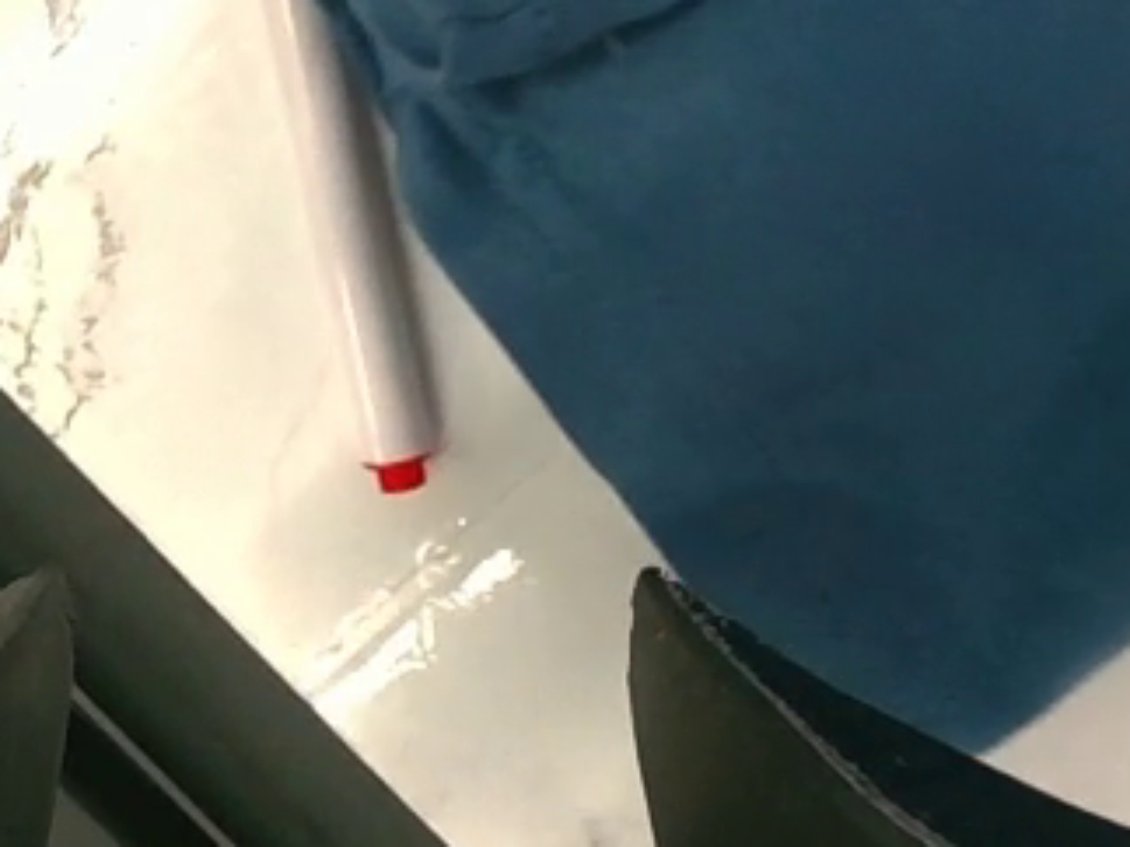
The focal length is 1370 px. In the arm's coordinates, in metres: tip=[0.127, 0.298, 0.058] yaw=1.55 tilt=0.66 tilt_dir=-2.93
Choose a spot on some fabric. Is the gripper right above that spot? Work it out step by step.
Fabric: pixel (911, 8)
Where the gripper would land: (403, 506)
Gap right in the picture ≈ 0.060 m
Gap up in the picture ≈ 0.063 m
Picture right, in the arm's axes = (cos(yaw), sin(yaw)) = (cos(1.55), sin(1.55)) = (0.021, 1.000)
Picture up, in the arm's axes = (-sin(yaw), cos(yaw)) = (-1.000, 0.021)
Move = gap right × picture right + gap up × picture up = 0.060 × (0.021, 1.000) + 0.063 × (-1.000, 0.021) = (-0.062, 0.061) m
New position = tip + move = (0.127, 0.298) + (-0.062, 0.061) = (0.065, 0.359) m
Length of the move = √((-0.062)² + 0.061²) = 0.087 m
Lined up (within 0.02 m)? 0.087 ≥ 0.02, so no
